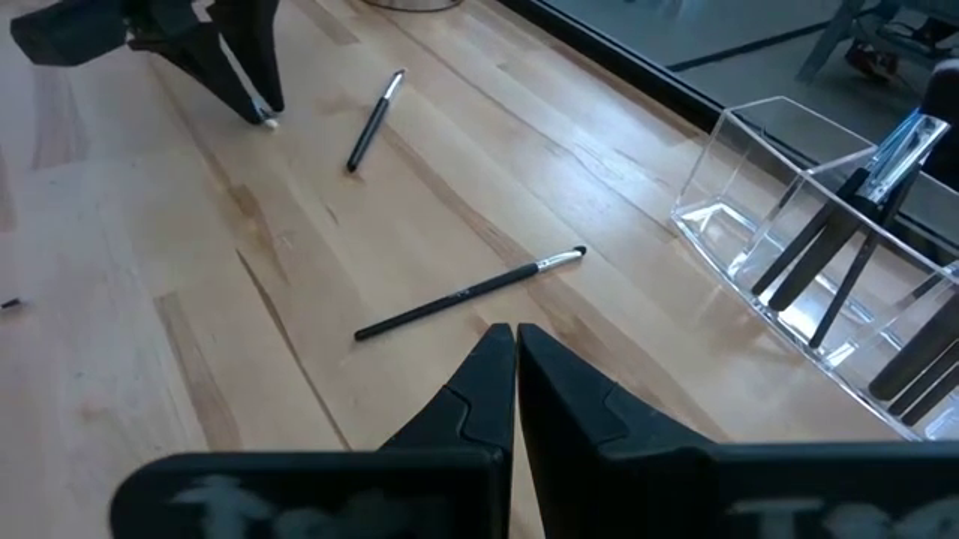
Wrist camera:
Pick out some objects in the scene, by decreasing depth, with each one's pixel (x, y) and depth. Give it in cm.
1. black makeup brush: [381, 108], 35.9 cm
2. black makeup brush: [525, 271], 27.0 cm
3. black makeup brush: [889, 210], 24.1 cm
4. black makeup brush: [931, 343], 22.2 cm
5. black makeup brush: [947, 358], 22.0 cm
6. black makeup brush: [950, 382], 22.0 cm

